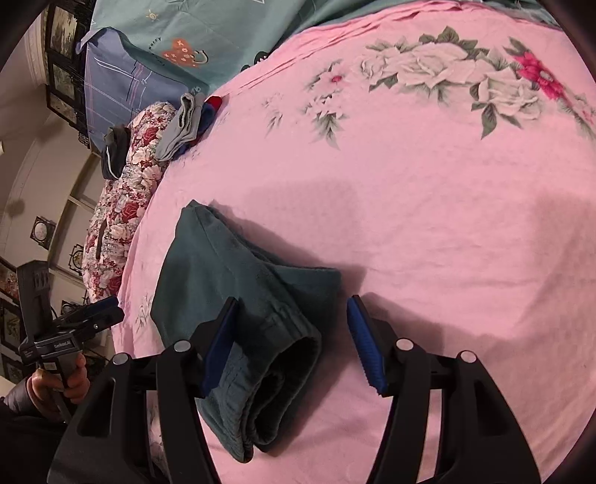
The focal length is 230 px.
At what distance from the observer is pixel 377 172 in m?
0.15

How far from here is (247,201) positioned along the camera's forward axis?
24.5 centimetres

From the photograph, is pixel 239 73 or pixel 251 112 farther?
pixel 239 73

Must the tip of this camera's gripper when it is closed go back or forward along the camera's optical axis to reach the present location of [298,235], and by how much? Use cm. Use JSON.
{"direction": "forward", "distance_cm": 4.8}

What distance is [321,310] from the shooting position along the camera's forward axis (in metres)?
0.12

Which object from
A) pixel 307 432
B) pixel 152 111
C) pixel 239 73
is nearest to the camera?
pixel 307 432

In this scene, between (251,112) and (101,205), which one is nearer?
(251,112)

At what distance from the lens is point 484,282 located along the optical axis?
0.09 metres

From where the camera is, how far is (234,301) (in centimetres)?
11.7

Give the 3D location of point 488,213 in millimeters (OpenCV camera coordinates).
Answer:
(109, -17, 94)

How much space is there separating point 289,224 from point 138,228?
2.114 ft

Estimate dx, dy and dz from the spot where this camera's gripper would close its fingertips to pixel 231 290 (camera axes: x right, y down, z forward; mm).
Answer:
(-43, -5, 15)

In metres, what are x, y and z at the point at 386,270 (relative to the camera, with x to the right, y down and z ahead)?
(0.052, 0.016, 0.123)

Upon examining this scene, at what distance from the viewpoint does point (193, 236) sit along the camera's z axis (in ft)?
0.72

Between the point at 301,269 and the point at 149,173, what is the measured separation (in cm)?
76.3

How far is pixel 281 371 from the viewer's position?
0.365 ft

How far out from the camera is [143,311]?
0.34 m

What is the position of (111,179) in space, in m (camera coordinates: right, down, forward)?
(-0.763, -0.264, 0.704)

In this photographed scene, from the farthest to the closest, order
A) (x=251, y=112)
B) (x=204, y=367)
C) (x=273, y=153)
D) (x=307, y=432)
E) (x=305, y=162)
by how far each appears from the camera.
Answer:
(x=251, y=112)
(x=273, y=153)
(x=305, y=162)
(x=307, y=432)
(x=204, y=367)

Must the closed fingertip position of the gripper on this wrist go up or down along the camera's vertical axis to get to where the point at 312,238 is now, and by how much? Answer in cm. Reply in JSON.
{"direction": "up", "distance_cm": 4.0}

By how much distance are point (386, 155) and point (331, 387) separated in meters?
0.16

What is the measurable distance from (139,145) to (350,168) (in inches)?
31.67

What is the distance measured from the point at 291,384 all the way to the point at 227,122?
48.0cm

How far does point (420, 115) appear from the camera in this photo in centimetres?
14.3

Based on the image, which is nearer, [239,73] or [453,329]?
[453,329]

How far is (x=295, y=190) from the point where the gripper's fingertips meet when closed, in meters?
0.11

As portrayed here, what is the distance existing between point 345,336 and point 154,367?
99 millimetres
